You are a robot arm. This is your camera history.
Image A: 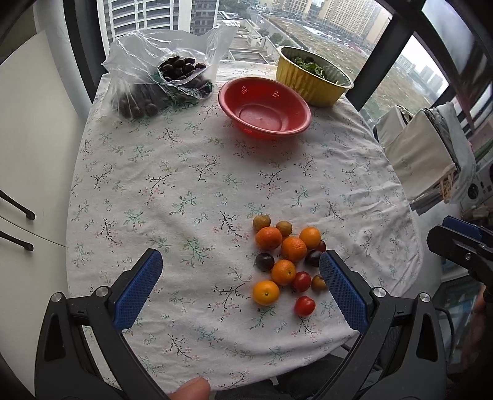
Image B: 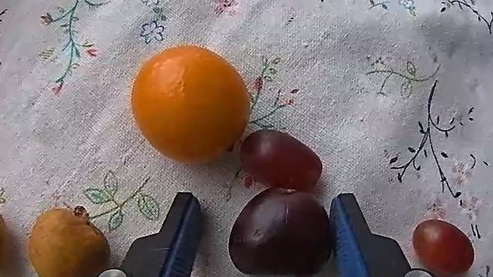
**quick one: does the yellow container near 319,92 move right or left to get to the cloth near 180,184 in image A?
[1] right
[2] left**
[2]

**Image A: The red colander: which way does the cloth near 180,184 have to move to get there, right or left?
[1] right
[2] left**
[1]

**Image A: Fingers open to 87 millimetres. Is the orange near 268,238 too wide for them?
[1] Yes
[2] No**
[2]

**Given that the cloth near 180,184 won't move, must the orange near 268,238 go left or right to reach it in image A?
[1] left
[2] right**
[1]

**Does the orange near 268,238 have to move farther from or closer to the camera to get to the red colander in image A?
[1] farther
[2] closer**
[1]

